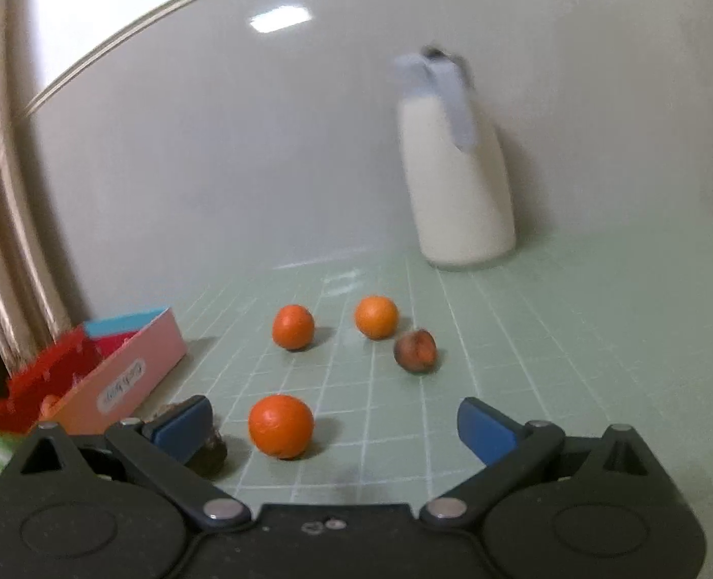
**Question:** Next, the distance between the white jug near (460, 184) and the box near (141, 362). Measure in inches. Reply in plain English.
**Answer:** It's about 14.7 in.

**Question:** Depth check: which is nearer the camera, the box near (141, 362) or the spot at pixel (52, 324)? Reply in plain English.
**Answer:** The box near (141, 362), by the look of it.

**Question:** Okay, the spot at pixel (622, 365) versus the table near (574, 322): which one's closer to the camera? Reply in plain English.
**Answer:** The spot at pixel (622, 365), I think.

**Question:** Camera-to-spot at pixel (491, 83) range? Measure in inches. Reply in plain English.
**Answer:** It's roughly 18.1 in from the lens.

